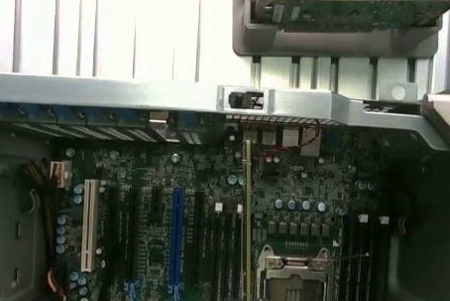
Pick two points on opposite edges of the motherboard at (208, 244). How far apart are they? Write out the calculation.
Physical size: about 32.1 cm
Edges: (56, 259), (388, 227)
Apparent size = sqrt((388 - 56)^2 + (259 - 227)^2) = 334 px
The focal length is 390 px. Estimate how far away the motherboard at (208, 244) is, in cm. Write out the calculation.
Distance = focal length * physical size / apparent size = 390 * 32.1 / 334 = 37.5 cm
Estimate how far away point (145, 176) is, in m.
0.374
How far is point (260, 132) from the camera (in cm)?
36.4
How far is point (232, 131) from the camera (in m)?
0.370
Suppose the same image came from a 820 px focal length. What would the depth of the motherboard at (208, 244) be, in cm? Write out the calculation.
Distance = focal length * physical size / apparent size = 820 * 32.1 / 334 = 78.8 cm
